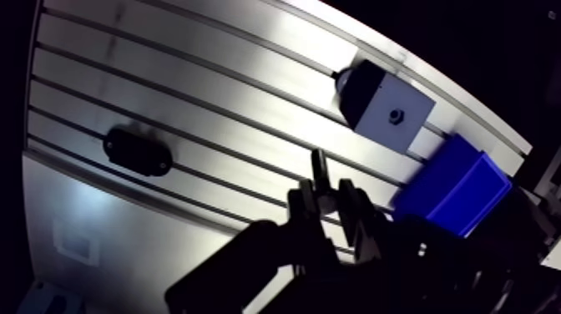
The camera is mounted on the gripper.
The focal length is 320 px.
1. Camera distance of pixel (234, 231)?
It's about 19 inches away.
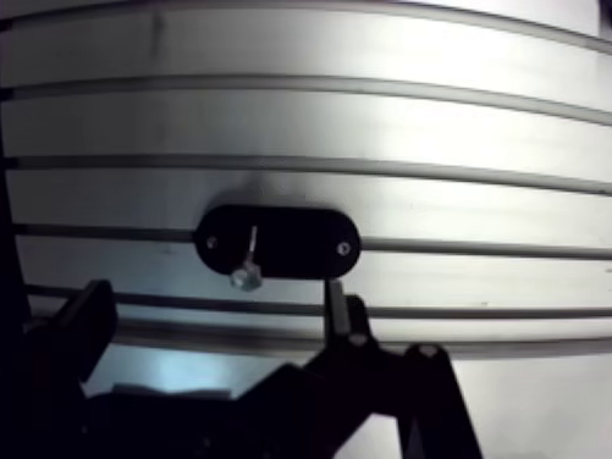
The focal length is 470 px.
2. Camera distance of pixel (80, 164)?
It's about 11 inches away.
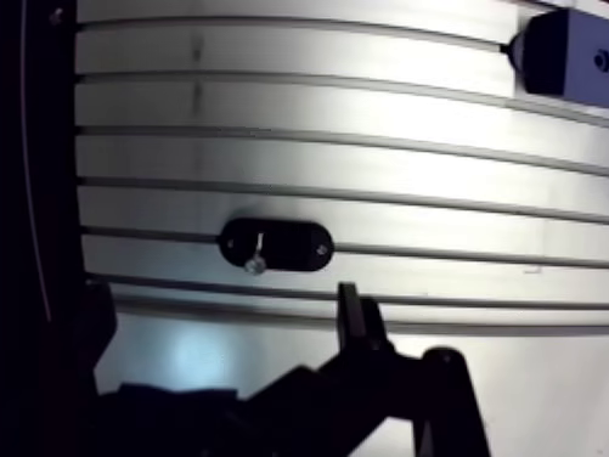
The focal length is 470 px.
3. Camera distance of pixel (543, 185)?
It's about 16 inches away.
